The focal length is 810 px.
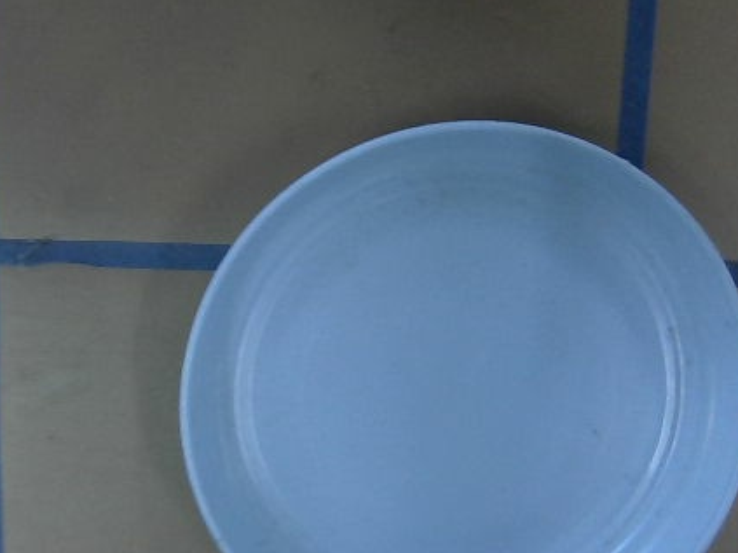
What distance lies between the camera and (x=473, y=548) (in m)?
0.309

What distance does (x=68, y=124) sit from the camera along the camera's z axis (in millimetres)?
298

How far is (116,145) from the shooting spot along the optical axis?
0.299 m

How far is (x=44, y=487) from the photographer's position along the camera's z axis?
31.0cm

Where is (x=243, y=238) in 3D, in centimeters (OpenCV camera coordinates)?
(-4.3, -1.3, 27.9)

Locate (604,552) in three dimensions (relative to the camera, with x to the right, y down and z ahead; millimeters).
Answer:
(88, 104, 304)

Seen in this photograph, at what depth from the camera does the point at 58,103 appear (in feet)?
0.974

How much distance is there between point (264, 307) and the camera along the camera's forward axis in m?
0.294

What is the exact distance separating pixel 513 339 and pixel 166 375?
13.2 cm

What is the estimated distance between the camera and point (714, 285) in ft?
0.936

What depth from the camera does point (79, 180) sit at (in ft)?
0.983

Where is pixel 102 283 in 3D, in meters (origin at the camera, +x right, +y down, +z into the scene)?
(-0.101, 0.003, 0.303)

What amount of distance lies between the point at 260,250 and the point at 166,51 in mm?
81

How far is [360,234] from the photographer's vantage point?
0.963ft

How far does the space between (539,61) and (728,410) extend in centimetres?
14.1

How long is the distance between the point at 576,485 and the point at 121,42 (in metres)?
0.235

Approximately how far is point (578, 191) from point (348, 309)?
3.56 inches

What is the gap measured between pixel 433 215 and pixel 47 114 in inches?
5.76
